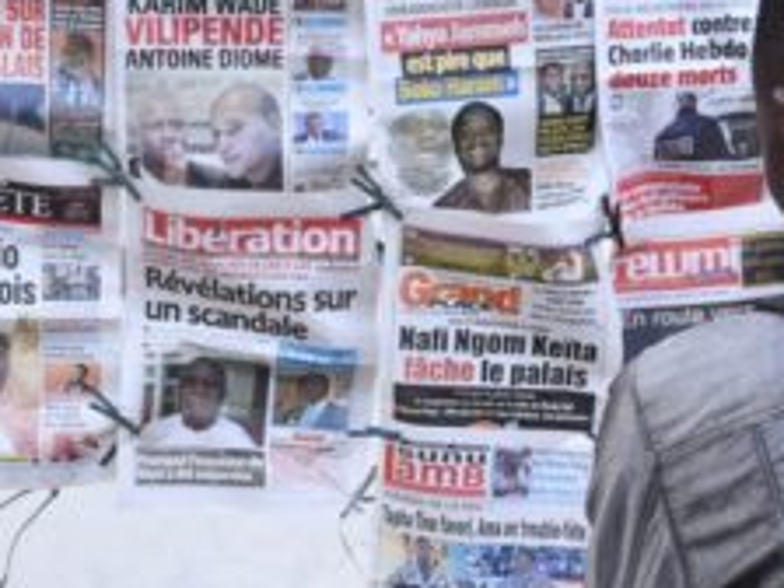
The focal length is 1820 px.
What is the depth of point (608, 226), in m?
2.754
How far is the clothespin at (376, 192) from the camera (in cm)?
285.2
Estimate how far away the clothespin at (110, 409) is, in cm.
302.1
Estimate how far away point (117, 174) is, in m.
2.910
